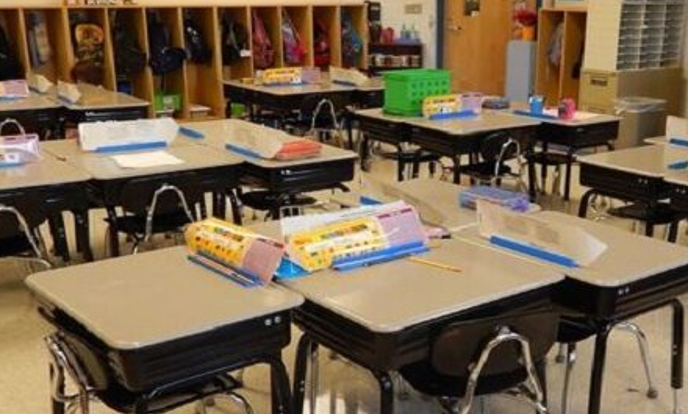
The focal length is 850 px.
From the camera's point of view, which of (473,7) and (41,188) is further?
(473,7)

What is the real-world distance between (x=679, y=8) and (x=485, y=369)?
6776mm

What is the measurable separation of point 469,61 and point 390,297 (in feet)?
25.6

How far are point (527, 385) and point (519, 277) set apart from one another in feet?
1.13

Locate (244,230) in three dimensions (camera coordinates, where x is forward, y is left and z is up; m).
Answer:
(2.85, 0.32, -0.08)

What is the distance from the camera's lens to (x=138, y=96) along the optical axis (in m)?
8.91

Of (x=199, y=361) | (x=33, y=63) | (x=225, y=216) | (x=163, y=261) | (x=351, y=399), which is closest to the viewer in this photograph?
(x=199, y=361)

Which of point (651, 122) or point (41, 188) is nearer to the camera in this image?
point (41, 188)

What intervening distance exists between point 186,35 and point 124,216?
4.83m

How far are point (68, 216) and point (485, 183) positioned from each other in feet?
9.63

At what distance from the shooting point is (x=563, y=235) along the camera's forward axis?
9.20ft

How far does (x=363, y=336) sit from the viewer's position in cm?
239

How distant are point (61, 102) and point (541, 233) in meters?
4.40

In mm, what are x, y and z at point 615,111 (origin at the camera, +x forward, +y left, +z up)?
(7743, -2536, 893)

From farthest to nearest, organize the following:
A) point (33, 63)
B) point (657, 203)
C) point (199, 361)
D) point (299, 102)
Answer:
point (33, 63)
point (299, 102)
point (657, 203)
point (199, 361)

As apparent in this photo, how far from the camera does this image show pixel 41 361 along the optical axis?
381 cm

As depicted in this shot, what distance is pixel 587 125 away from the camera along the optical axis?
558 cm

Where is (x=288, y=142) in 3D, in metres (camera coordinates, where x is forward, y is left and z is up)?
(4.53, 0.28, 0.34)

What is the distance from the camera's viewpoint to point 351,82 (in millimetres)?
7569

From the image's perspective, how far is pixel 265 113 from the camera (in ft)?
24.6

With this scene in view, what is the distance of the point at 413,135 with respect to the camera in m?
5.63

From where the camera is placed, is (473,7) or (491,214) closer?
(491,214)

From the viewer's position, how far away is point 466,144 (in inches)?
208
